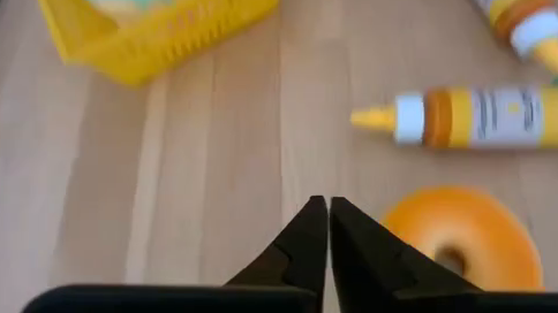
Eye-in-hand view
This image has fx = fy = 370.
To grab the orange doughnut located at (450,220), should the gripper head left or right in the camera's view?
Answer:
right
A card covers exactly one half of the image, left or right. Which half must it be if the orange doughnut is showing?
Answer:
left
